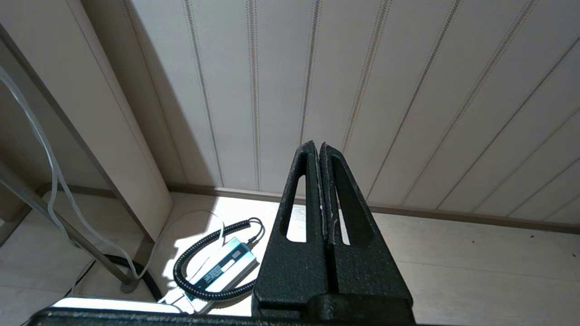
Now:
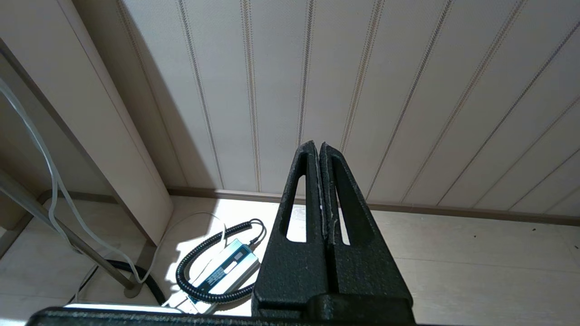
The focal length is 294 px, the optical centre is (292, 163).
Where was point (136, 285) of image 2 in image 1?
[133, 280]
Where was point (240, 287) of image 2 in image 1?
[237, 285]
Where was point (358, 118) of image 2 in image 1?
[360, 120]
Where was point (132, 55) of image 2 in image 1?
[136, 50]
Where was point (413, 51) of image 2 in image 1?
[417, 55]
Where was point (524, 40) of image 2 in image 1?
[530, 47]
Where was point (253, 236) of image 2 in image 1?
[251, 234]
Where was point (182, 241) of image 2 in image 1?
[181, 238]
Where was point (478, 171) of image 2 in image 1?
[479, 176]
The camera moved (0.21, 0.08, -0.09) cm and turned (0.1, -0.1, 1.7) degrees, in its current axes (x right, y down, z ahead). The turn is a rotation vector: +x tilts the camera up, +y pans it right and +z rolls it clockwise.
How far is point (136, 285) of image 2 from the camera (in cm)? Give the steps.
Match in image 1: (133, 280)
Lens distortion: small
With the camera's turn undone = (133, 280) rotated by (-0.1, 0.1, -1.7) degrees = (137, 285)
Disparity in x = 137 − 136 = 1 px, too small to triangulate
Depth ≈ 64.7 cm
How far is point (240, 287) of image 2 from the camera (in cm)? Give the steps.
Match in image 1: (237, 285)
Lens distortion: small
With the camera's turn undone = (237, 285) rotated by (-0.1, 0.1, -1.7) degrees = (241, 287)
Disparity in x = 241 − 240 = 1 px, too small to triangulate
Depth ≈ 62.6 cm
